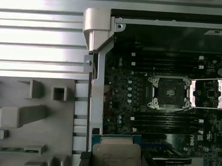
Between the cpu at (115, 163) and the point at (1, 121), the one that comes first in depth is the cpu at (115, 163).
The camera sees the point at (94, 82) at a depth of 23.6 centimetres.
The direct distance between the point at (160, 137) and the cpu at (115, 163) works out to 24.9 centimetres.
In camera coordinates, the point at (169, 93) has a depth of 37.7 centimetres.
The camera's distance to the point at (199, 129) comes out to 37.3 centimetres.
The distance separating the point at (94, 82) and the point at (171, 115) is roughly 22.0 centimetres.
